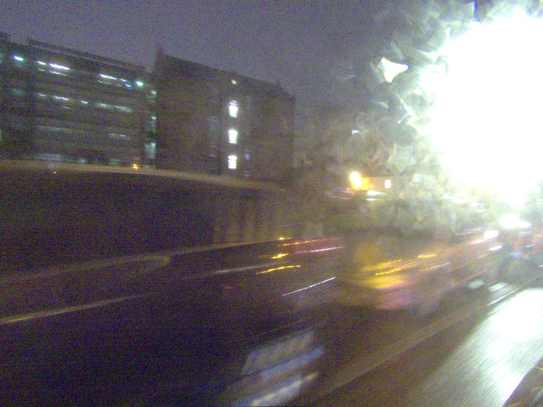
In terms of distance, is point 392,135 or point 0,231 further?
point 392,135

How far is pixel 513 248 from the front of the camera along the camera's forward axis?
781cm

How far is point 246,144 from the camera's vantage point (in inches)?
2089

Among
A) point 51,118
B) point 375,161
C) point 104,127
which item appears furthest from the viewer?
point 104,127

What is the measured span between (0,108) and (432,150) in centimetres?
6364

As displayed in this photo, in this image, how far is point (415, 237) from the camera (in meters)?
4.68

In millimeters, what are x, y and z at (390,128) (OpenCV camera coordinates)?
(5099, -3113, 14361)

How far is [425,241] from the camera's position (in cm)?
451

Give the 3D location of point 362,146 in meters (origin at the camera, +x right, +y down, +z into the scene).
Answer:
(3.53, -2.13, 12.99)

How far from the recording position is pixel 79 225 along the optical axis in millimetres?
1639

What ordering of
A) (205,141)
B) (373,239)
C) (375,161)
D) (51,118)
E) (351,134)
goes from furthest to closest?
(205,141), (51,118), (351,134), (375,161), (373,239)

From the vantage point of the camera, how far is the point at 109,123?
41.2 m

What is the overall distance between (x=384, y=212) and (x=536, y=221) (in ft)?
15.7

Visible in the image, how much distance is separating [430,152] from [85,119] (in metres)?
55.9

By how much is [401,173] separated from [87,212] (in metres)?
67.0

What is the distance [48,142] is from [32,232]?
44.0 m

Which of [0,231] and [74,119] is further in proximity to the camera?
[74,119]

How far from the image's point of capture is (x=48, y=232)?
1518mm

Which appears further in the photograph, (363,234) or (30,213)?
(363,234)

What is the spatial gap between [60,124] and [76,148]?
2.95 meters

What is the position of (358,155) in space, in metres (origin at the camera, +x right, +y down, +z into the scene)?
(3.66, -1.95, 14.02)

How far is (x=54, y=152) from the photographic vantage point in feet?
125

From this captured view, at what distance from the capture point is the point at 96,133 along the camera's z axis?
4066cm
